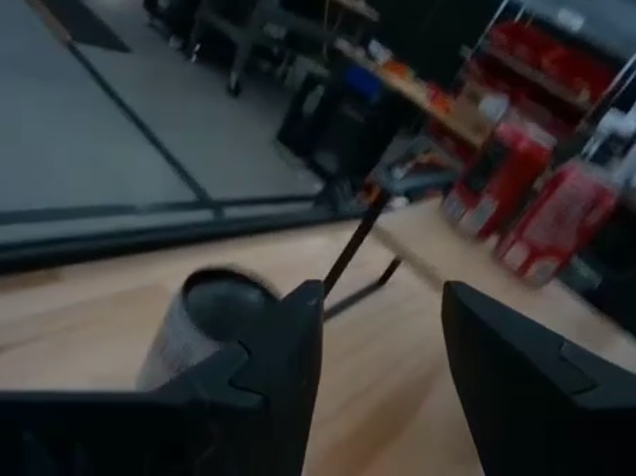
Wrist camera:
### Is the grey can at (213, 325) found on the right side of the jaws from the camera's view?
no

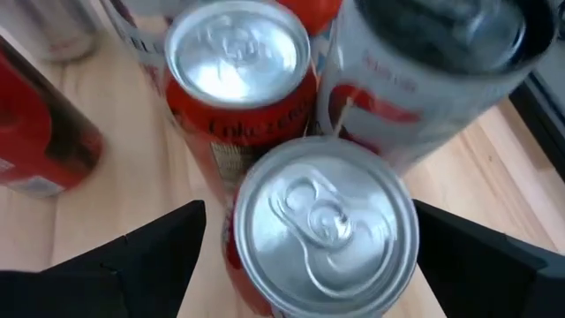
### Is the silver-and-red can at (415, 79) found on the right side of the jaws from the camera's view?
yes

